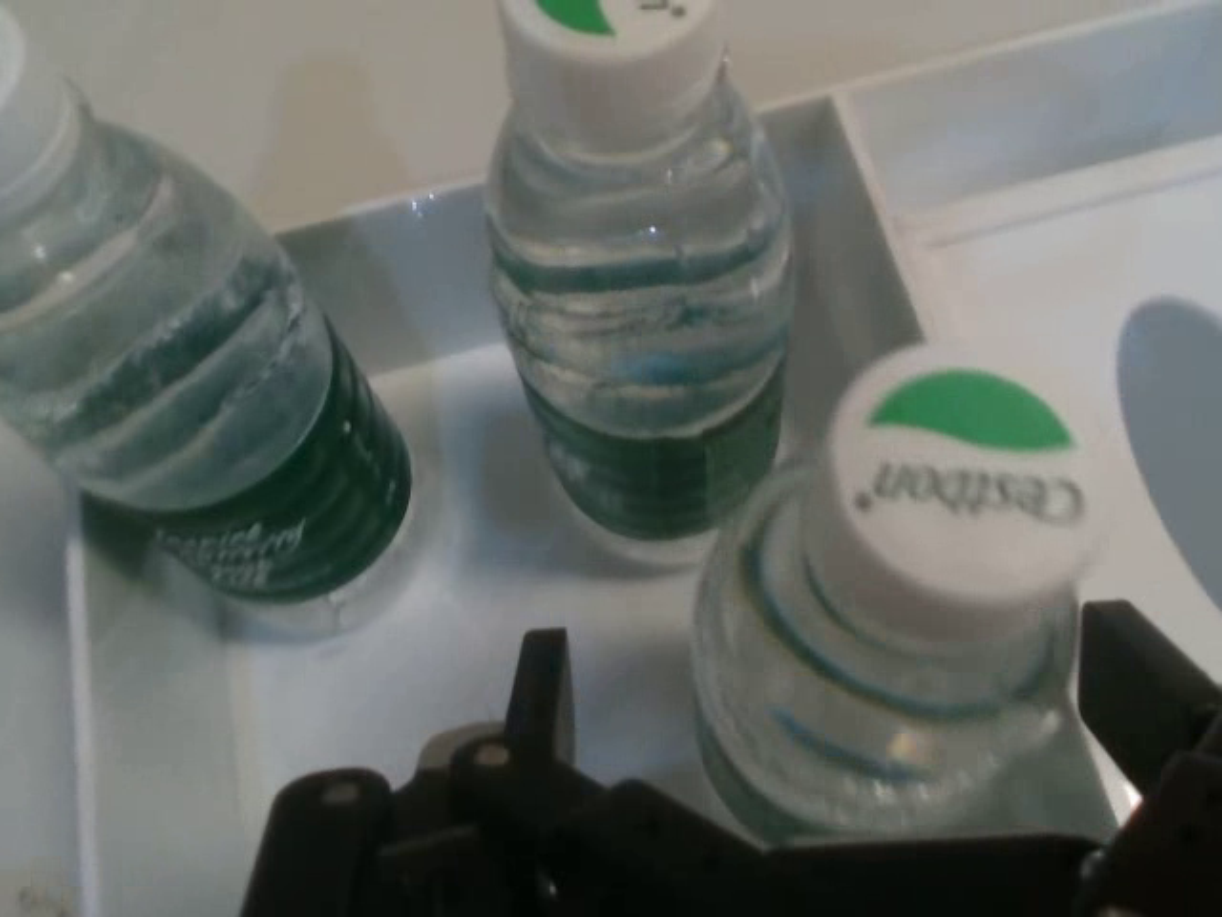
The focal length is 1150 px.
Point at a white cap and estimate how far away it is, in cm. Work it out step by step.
Position in the image: (604, 71)
Edges: (508, 77), (716, 77)
Size in pixels = 716 - 508 = 208 px
True size: about 3.0 cm
Depth = focal length * true size / size in pixels = 1150 * 3.0 / 208 = 16.6 cm
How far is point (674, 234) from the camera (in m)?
0.189
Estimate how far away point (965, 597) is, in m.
0.131
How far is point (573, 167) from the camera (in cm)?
17.9
